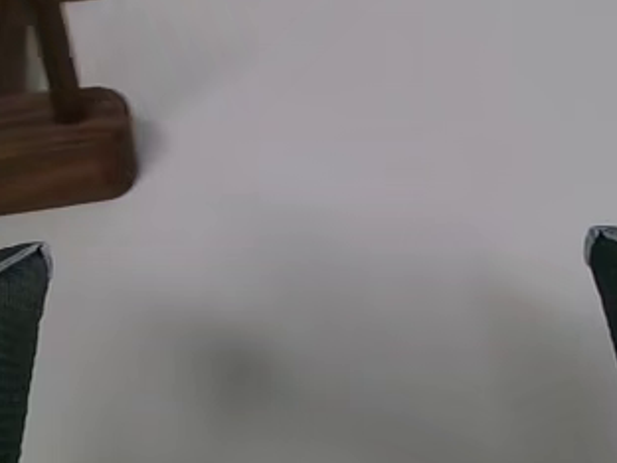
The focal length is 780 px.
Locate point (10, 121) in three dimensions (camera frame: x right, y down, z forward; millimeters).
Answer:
(-76, -28, 193)

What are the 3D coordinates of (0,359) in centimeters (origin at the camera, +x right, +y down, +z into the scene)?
(-3.4, 1.4, 8.4)

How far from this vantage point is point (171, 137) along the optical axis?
8.42 inches

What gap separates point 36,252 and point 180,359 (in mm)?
68

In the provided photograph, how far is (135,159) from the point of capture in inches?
8.05

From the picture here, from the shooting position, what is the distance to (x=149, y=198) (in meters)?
0.199

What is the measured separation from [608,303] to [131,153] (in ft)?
0.432

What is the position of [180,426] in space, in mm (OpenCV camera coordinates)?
(-25, 37, 149)

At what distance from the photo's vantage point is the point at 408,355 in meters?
0.161

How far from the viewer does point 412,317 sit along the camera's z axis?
0.166 metres

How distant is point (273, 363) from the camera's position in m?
0.161

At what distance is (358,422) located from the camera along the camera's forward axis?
152 mm

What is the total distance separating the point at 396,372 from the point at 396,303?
0.055 ft

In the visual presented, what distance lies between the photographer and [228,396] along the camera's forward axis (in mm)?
155

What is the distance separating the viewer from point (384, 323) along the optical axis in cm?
16.6
